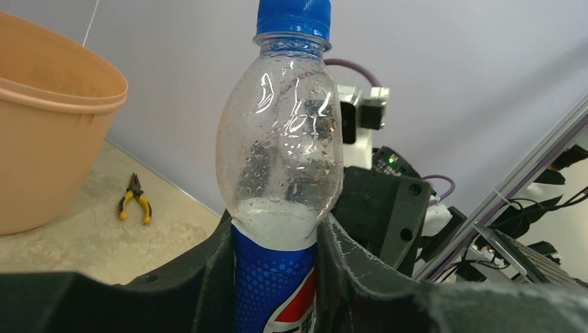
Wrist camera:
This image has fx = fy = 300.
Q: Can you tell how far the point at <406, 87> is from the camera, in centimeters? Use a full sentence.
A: From the lens, the point at <406, 87> is about 63.5 cm away.
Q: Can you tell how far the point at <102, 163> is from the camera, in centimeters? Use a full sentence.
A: From the lens, the point at <102, 163> is about 66.5 cm away.
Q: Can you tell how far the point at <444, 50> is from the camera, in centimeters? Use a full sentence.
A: From the lens, the point at <444, 50> is about 60.1 cm away.
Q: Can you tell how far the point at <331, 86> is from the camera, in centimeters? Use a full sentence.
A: From the lens, the point at <331, 86> is about 11.6 cm away.
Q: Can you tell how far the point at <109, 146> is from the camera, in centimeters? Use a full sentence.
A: From the lens, the point at <109, 146> is about 72.9 cm away.
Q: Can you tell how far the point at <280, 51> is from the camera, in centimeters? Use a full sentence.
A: From the lens, the point at <280, 51> is about 11.2 cm away.
